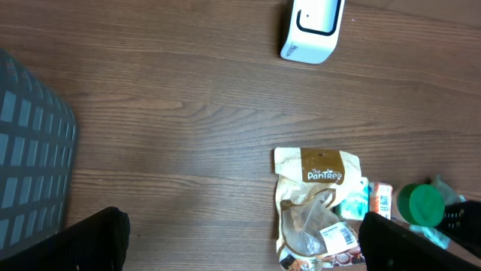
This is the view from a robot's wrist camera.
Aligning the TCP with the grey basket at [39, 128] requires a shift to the left.
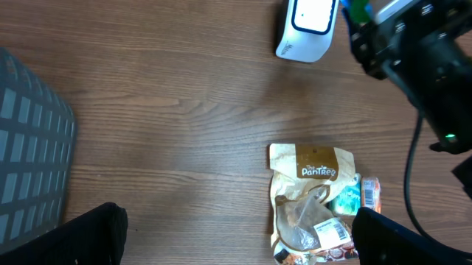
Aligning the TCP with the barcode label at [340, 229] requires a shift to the right.
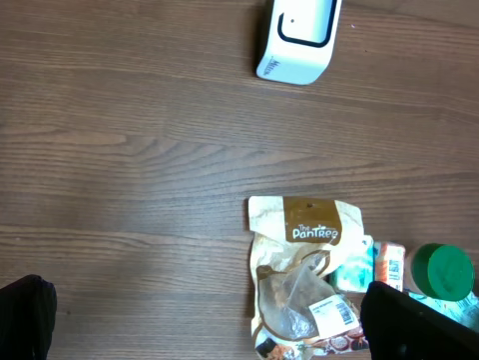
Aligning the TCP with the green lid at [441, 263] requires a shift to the right.
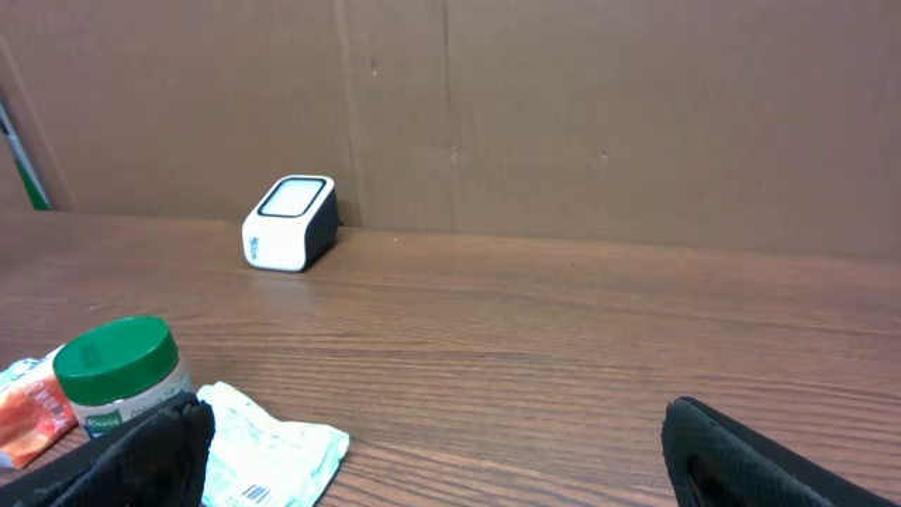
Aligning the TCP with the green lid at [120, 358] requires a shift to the left.
